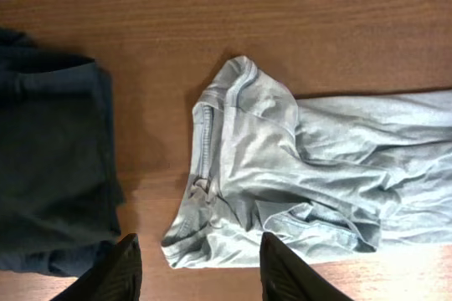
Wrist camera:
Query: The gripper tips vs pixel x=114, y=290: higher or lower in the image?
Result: In the image, the gripper tips appear higher than pixel x=114, y=290.
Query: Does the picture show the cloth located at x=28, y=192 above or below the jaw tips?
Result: In the picture, the cloth located at x=28, y=192 is above the jaw tips.
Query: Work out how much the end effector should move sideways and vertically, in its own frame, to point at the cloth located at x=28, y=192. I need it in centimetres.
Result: The sideways and vertical offset from the gripper's axis to the cloth located at x=28, y=192 is 16 centimetres left and 7 centimetres down.
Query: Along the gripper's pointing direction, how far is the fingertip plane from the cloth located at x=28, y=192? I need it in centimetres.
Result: 14 centimetres along the approach axis.
